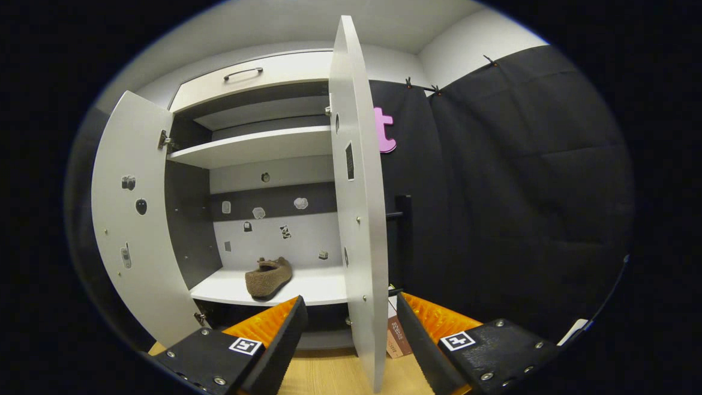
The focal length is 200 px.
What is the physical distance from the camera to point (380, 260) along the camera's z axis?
0.472ft

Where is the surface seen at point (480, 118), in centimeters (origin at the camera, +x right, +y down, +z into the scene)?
(63.0, -44.5, 69.9)

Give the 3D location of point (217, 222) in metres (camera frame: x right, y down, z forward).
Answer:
(-0.528, 0.105, 0.618)

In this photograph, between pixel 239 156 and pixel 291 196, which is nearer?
pixel 239 156

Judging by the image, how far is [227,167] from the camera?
0.632m

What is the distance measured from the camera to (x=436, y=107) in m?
0.952

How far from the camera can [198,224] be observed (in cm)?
50.6

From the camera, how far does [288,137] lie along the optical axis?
1.402 ft

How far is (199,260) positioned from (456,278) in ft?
3.782

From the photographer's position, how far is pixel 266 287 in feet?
1.258

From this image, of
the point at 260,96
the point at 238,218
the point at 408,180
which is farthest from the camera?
the point at 408,180

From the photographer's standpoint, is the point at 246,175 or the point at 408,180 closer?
the point at 246,175

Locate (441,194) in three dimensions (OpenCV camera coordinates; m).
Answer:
(0.453, -0.019, 0.878)

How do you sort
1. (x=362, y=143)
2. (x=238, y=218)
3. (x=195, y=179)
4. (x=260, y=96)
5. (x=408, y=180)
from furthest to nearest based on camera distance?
(x=408, y=180) → (x=238, y=218) → (x=195, y=179) → (x=260, y=96) → (x=362, y=143)

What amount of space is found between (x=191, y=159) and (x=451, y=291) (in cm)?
131.2

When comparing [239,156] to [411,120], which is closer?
[239,156]

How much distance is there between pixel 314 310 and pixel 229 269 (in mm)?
380

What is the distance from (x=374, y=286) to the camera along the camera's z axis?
14.4cm

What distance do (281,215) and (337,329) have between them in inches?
19.52

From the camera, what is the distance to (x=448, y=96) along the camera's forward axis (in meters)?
0.865

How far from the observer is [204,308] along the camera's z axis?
0.365 metres

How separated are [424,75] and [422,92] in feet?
2.798

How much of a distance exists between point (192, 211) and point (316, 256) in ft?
1.627
